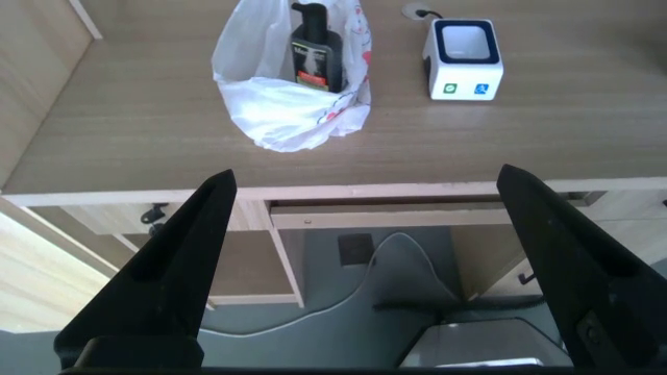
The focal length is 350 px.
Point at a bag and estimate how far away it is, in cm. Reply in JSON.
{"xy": [286, 114], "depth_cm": 42.4}
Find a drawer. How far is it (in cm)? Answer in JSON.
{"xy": [109, 219], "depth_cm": 51.2}
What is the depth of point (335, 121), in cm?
44.1
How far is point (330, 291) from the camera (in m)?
1.072
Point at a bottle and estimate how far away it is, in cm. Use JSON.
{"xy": [316, 42], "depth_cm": 43.1}
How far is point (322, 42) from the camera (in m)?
0.431
